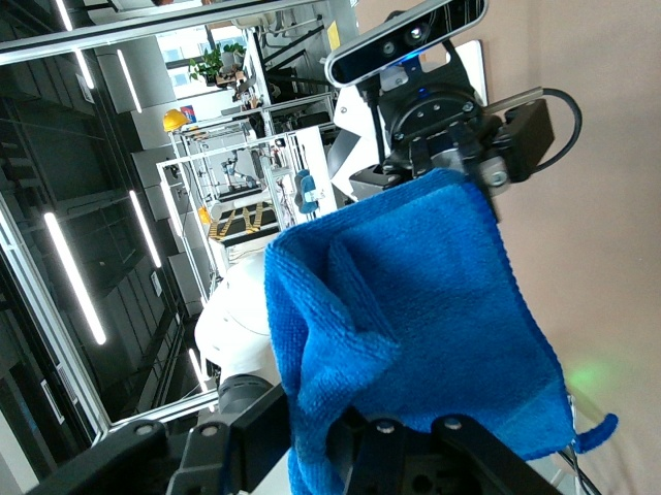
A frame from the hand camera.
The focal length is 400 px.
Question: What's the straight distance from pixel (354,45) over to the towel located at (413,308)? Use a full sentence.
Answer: The segment joining pixel (354,45) and the towel located at (413,308) has a length of 20.1 cm.

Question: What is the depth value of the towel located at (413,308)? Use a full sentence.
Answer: The camera sees the towel located at (413,308) at a depth of 14.2 cm.

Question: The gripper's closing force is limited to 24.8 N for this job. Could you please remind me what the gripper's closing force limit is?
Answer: The closing force limit is 24.8 N.

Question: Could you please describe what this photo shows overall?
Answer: A blue cloth is held up close to the camera by a dark gripper, with another robotic device carrying a camera bar near the top. Behind it is an indoor workspace with pale metal frames, glass panels and long bright ceiling lights. The view appears tilted, with a plain beige surface along the right side.

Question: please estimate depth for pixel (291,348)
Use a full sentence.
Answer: Looking through the camera, pixel (291,348) is about 13.3 cm away.

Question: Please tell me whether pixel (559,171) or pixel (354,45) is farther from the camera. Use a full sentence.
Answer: Given pixel (559,171) and pixel (354,45), the farther one from the lens is pixel (559,171).

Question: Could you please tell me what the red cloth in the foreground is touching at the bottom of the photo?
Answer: The cloth is blue, and it touches a black gripper.

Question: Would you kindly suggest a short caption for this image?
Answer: Robot gripper holding up a cloth

